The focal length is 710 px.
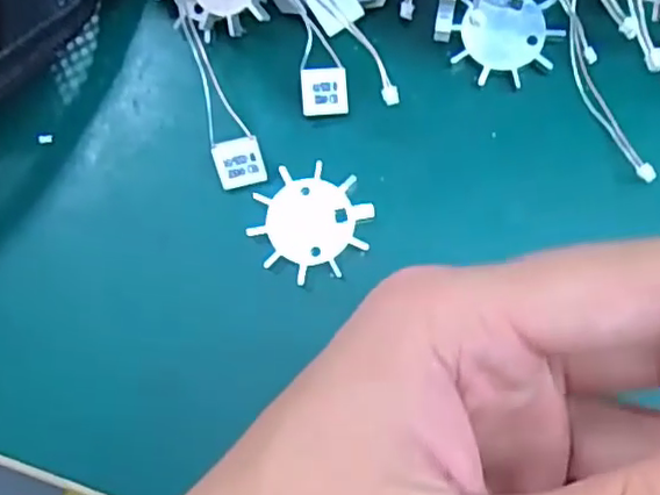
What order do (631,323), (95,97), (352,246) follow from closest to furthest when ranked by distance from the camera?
(631,323), (352,246), (95,97)

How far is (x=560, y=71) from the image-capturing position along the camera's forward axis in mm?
245

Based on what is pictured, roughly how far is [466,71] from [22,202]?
0.531 feet

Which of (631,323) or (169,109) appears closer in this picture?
(631,323)

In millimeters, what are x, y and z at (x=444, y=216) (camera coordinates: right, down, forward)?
(39, -11, 240)

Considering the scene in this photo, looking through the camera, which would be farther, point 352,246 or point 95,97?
point 95,97

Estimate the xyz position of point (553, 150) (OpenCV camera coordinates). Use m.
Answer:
(0.078, -0.034, 0.242)

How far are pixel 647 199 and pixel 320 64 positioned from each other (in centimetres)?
12.1

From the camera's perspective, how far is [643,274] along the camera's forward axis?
0.392 ft

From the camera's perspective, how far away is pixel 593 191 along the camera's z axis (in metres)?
0.24

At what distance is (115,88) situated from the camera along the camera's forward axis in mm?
260

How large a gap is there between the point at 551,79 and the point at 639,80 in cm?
3.1

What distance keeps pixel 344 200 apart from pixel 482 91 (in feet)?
0.21

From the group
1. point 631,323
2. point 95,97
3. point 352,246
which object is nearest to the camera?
point 631,323

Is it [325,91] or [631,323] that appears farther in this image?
[325,91]

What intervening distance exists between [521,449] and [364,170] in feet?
0.39

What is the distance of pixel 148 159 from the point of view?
25.2 centimetres

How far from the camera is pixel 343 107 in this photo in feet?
0.81

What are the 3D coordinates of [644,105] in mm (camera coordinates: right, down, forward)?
(110, -50, 241)

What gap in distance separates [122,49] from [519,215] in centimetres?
15.5

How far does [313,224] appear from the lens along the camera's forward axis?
237 mm

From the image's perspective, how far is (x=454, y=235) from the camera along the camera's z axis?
0.786 ft

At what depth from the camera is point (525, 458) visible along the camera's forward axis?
5.87 inches
